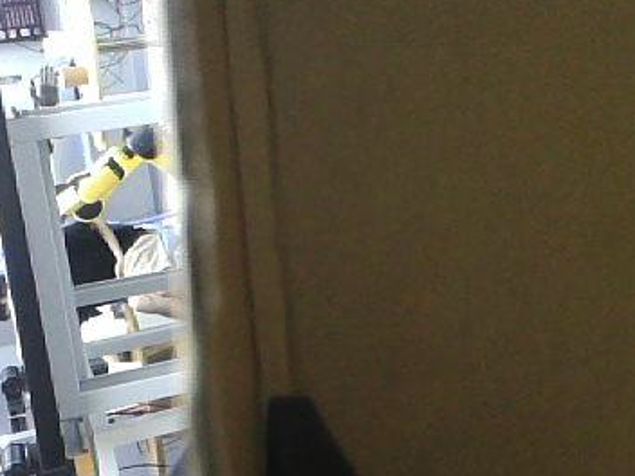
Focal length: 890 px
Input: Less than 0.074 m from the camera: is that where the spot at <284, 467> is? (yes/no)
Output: no
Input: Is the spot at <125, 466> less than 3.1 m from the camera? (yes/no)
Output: yes
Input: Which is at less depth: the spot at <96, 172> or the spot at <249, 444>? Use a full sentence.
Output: Of the spot at <249, 444> and the spot at <96, 172>, the one nearer the lens is the spot at <249, 444>.
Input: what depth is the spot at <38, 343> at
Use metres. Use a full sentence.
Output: The spot at <38, 343> lies at roughly 1.81 m from the camera.
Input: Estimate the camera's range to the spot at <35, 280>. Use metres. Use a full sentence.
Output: The distance between the camera and the spot at <35, 280> comes out to 1.79 m.
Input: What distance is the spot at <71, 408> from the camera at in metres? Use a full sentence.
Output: From the lens, the spot at <71, 408> is about 1.85 m away.
